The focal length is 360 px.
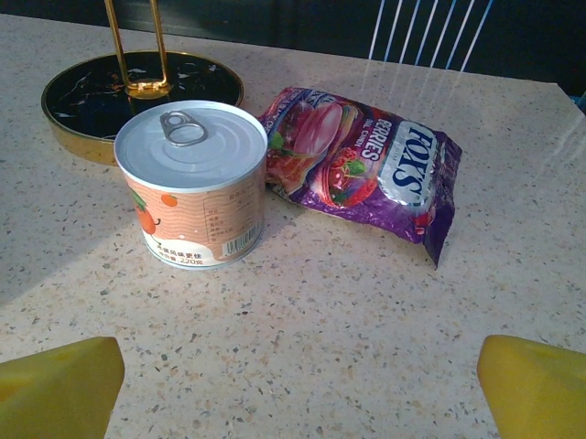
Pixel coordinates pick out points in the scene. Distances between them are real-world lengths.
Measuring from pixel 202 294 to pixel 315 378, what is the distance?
72 millimetres

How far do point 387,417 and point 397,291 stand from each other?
0.068 m

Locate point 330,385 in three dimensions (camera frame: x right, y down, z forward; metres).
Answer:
(0.017, 0.075, 0.165)

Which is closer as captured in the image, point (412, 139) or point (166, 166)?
point (166, 166)

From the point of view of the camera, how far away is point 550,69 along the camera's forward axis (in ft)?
1.370

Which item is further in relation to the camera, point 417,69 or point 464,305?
point 417,69

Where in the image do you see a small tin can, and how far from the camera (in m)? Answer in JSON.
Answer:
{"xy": [194, 183], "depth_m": 0.163}

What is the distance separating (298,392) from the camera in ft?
0.531

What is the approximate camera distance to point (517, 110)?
1.208ft

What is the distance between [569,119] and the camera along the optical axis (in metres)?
0.366

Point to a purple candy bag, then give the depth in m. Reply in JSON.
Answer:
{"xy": [366, 165], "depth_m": 0.227}

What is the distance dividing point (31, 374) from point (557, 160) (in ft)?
1.249

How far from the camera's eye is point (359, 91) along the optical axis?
36.4 cm

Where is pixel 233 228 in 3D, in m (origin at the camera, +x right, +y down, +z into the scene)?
(-0.031, 0.003, 0.187)

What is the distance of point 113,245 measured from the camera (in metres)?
0.208

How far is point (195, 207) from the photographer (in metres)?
0.165

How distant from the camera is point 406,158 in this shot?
0.775 feet

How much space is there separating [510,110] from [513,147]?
7.4cm

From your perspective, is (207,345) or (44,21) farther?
(44,21)
